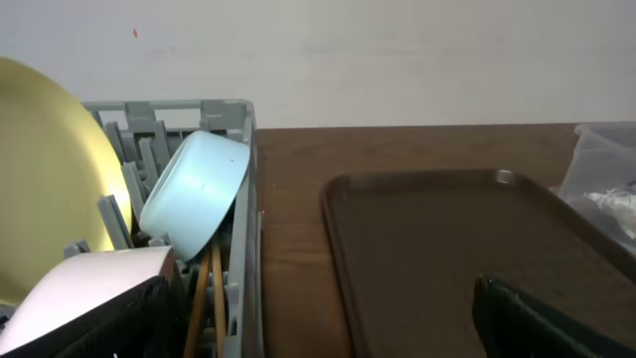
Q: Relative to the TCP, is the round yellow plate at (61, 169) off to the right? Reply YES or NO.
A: NO
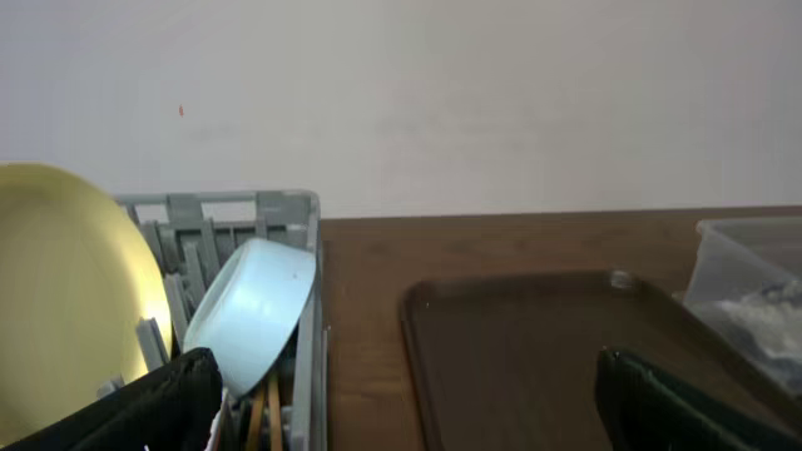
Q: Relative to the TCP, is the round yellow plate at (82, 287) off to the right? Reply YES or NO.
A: NO
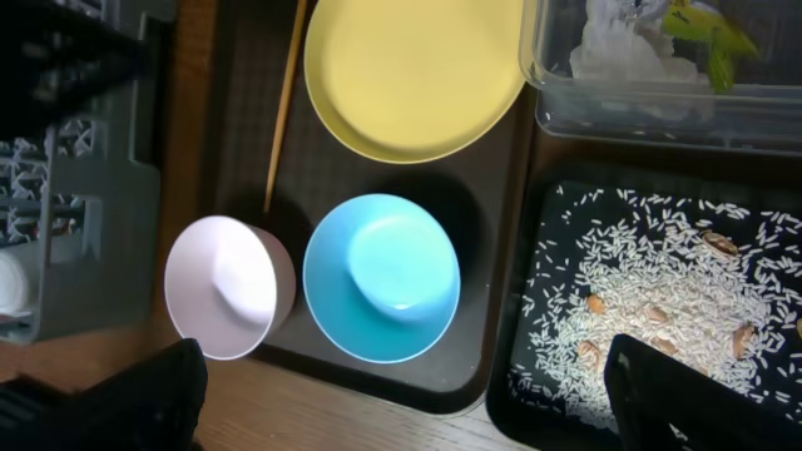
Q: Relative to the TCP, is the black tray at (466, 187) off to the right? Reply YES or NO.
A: YES
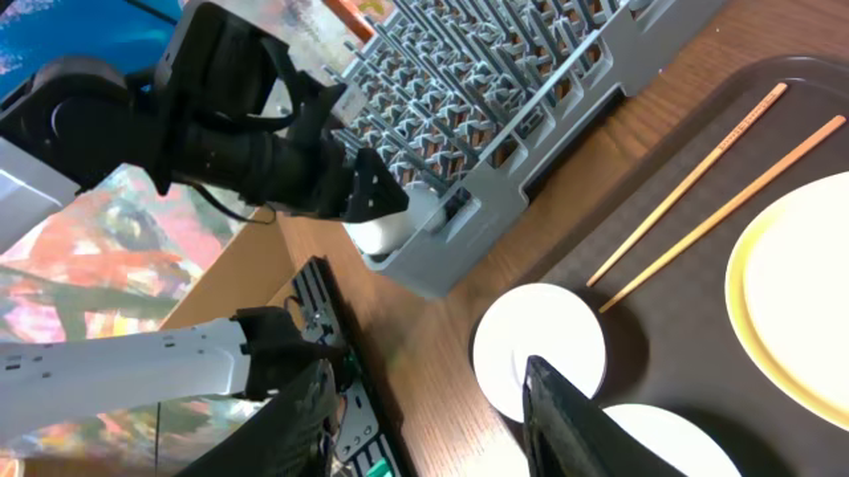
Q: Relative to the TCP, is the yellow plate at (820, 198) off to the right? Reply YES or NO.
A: YES
